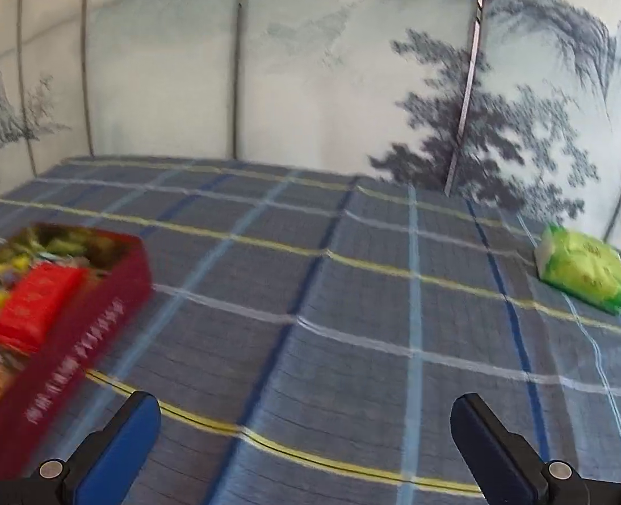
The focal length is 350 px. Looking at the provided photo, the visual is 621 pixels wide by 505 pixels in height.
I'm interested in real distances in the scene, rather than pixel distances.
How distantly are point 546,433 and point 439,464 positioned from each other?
0.099m

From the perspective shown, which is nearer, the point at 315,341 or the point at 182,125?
the point at 315,341

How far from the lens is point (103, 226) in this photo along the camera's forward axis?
0.404 metres

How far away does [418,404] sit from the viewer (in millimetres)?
218

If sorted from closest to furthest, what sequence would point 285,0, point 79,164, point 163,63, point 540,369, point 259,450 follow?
point 259,450 → point 540,369 → point 285,0 → point 79,164 → point 163,63

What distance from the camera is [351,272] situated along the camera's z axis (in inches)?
13.75

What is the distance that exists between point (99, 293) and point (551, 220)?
89.2 cm

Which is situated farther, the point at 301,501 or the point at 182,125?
the point at 182,125

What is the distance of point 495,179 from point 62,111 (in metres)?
1.270

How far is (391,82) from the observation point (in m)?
0.646

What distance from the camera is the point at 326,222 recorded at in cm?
44.2

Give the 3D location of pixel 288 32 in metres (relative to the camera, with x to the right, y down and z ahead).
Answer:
(-0.044, -0.476, 0.642)

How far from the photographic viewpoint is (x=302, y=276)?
337 mm

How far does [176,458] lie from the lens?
0.167 meters

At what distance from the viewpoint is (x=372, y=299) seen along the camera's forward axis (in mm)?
317

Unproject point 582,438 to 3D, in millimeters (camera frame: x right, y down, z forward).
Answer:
(216, 136, 181)

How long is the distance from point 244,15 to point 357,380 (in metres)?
0.762

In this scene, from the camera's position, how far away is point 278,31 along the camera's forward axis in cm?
64.6

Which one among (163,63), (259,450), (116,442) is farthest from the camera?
(163,63)

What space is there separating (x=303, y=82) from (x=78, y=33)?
72.1cm

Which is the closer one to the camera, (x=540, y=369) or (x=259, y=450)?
(x=259, y=450)

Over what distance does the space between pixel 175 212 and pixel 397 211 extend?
0.312 metres

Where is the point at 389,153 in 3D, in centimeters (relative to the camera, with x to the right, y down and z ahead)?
(16.9, -21.6, 72.3)
